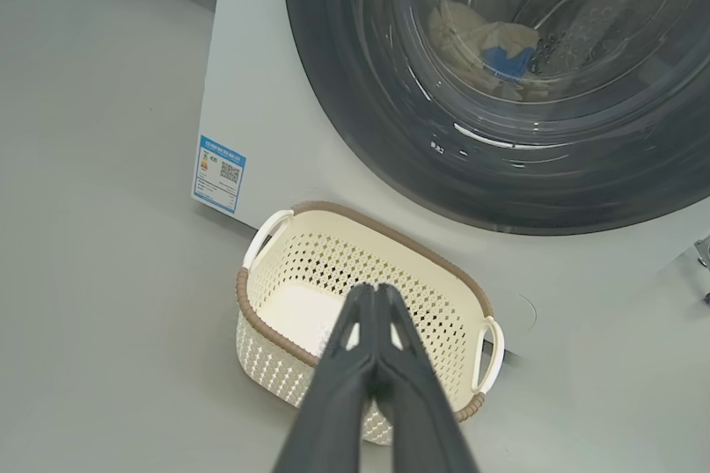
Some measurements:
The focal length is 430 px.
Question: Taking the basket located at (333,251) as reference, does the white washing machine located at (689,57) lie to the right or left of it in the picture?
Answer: Right

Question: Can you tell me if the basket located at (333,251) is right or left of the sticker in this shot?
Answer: Right

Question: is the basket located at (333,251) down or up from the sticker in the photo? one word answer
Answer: Down

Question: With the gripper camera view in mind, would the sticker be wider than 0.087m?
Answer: No

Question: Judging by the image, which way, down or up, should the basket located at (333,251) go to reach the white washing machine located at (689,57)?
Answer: Up

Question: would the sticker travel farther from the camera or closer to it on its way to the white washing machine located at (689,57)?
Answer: Closer

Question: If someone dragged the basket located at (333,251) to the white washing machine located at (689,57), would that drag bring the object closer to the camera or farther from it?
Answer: Closer

